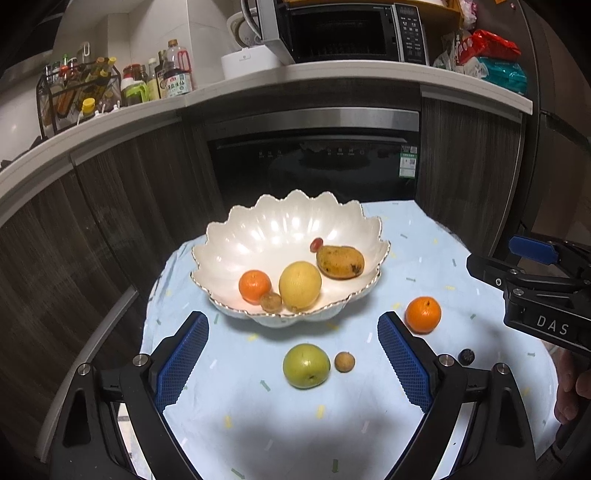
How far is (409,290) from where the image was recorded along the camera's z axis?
293 millimetres

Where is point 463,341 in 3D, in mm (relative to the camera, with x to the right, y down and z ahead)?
(213, 113, 209)

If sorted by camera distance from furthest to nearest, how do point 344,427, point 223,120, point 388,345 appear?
point 223,120
point 344,427
point 388,345

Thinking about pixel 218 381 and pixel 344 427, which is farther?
pixel 218 381

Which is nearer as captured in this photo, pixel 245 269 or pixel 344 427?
pixel 344 427

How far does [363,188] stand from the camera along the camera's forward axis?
565 millimetres

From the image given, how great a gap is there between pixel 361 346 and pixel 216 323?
7.56 inches

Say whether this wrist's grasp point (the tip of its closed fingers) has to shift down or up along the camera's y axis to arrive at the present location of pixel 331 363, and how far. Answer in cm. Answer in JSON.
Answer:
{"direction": "down", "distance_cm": 9.1}

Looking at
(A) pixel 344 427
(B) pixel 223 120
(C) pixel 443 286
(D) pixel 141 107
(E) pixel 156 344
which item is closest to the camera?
(A) pixel 344 427

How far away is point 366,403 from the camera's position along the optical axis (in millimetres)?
186

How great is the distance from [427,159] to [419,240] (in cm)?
24.5

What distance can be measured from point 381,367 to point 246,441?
0.539 feet

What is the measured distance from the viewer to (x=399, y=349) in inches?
3.28

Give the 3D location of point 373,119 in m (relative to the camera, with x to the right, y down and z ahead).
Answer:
(0.188, -0.308, 0.441)

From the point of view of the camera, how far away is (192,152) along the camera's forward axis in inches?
23.51

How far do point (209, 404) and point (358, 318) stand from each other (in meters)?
0.211

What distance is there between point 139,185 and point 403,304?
0.588 meters

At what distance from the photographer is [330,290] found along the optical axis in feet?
1.024

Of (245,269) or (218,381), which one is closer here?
(218,381)

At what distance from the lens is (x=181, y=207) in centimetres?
59.4

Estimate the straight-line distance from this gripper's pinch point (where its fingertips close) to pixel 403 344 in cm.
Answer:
6.8

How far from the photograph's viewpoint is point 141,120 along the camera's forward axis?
1.248ft

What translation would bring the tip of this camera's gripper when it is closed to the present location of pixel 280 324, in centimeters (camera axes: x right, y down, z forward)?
(-1.3, 4.4, 10.4)

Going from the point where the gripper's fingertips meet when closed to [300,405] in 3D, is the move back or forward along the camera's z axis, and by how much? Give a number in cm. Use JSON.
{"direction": "forward", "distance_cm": 6.5}

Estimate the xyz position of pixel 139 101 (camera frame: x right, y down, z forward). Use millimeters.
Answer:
(-524, -513, 511)

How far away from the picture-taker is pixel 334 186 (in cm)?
58.6

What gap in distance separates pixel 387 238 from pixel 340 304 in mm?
232
